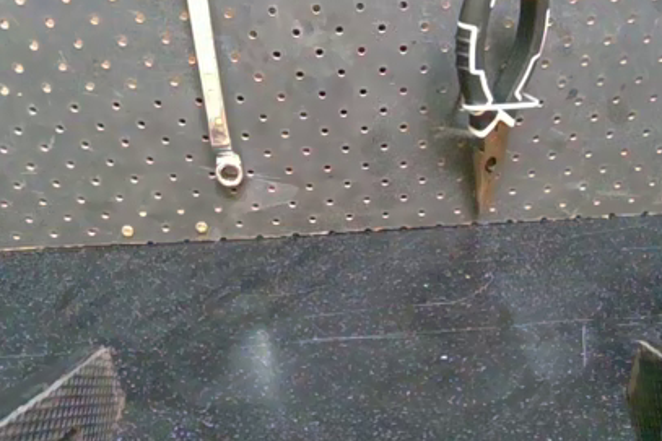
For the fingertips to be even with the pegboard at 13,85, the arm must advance 23.0 centimetres.
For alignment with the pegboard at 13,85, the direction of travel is left.
